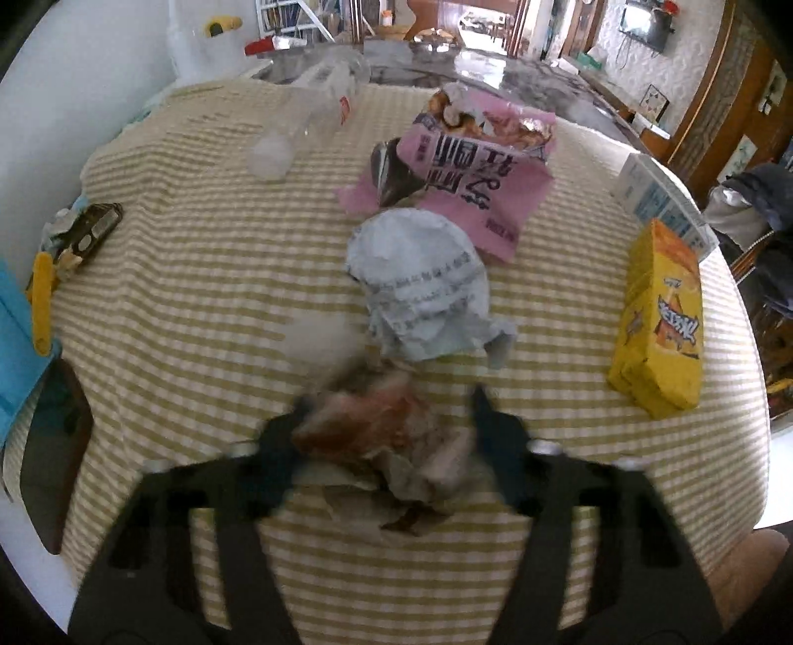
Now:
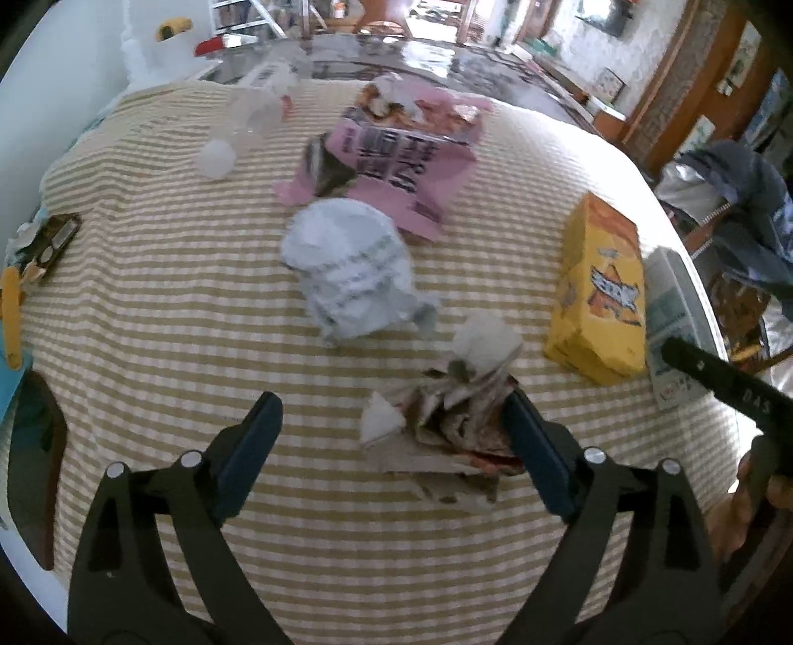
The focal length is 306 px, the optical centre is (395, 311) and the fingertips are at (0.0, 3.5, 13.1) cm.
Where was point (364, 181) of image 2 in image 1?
[433, 193]
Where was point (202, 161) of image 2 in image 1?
[255, 160]
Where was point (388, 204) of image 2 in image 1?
[461, 219]
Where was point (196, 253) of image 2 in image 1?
[247, 256]
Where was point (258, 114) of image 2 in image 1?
[316, 116]
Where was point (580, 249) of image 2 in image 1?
[648, 277]
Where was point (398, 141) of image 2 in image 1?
[475, 152]
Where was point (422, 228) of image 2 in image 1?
[495, 247]
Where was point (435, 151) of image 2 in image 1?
[512, 165]
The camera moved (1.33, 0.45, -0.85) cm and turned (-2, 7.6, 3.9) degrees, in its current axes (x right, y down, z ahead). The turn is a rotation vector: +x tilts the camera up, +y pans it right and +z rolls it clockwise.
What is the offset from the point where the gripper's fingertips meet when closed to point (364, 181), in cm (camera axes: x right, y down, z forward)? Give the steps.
In image 1: (433, 193)
Lens distortion: too large to triangulate
Depth by eye ≈ 16.1 cm
Right of the camera ≈ -1.8 cm
Down from the camera ≈ -7.3 cm
Offset = (right, down, depth) - fingertips = (-1.8, -7.3, 16.1) - (0.0, 3.5, 13.1) = (-1.8, -10.8, 3.0) cm
Between the fingers? no
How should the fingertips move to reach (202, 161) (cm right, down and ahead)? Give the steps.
In image 1: (255, 160)
Lens distortion: too large to triangulate
Depth by eye ≈ 17.6 cm
Right of the camera ≈ -14.5 cm
Down from the camera ≈ -11.3 cm
Offset = (right, down, depth) - fingertips = (-14.5, -11.3, 17.6) - (0.0, 3.5, 13.1) = (-14.5, -14.8, 4.5) cm
Between the fingers? no
